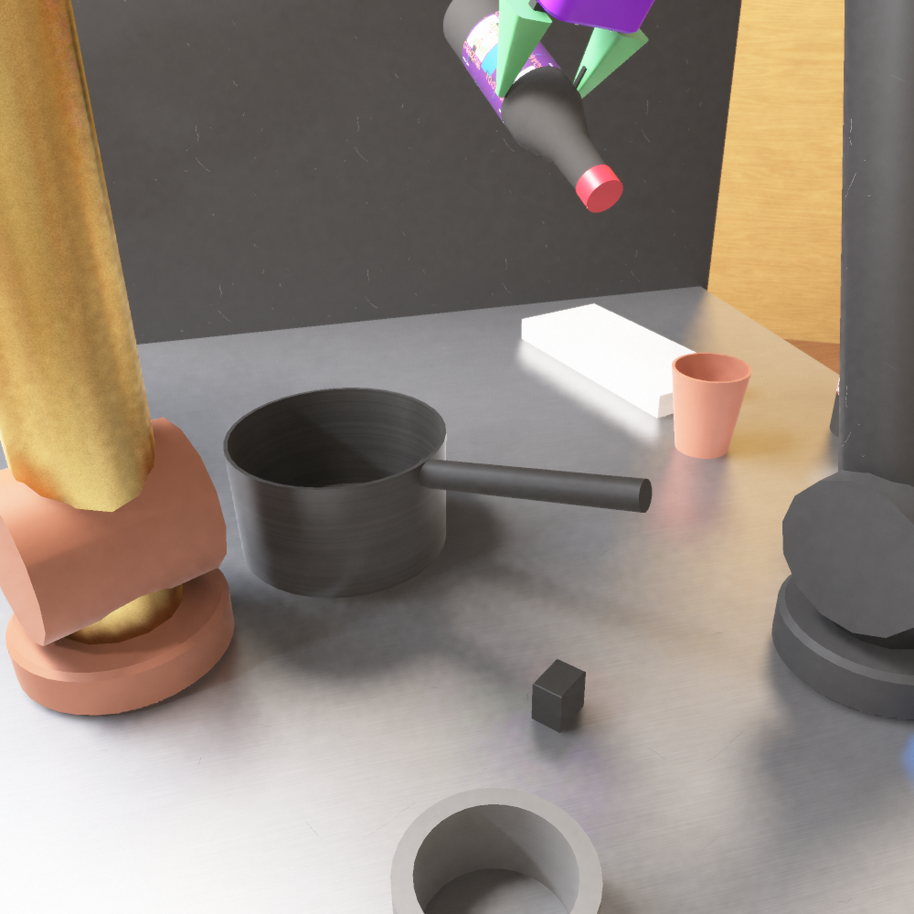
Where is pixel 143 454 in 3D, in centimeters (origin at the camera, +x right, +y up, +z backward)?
(-18.9, 0.1, -54.9)

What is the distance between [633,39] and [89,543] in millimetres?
532

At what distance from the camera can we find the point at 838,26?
249.1cm

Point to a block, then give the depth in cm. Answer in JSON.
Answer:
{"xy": [557, 695], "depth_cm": 54.1}

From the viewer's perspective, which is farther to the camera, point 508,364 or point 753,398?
point 508,364

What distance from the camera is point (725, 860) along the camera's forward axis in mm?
474

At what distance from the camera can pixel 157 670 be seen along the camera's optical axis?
1.864ft

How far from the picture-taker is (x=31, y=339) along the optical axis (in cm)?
47.8

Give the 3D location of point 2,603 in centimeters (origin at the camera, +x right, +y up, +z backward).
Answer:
(-33.7, -10.9, -67.6)

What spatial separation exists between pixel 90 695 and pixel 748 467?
0.58 meters

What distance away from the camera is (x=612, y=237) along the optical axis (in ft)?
4.01

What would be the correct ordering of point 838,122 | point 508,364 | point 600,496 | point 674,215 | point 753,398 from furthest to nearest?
point 838,122, point 674,215, point 508,364, point 753,398, point 600,496

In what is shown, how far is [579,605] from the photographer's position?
2.172 feet

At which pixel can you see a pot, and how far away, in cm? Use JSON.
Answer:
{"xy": [374, 515], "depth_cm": 64.6}

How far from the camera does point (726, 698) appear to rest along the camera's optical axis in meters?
0.58

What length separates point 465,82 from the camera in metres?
1.08

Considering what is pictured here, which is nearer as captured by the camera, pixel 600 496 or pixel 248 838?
pixel 248 838

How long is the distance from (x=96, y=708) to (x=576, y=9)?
564 millimetres

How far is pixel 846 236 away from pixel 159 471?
0.42 m
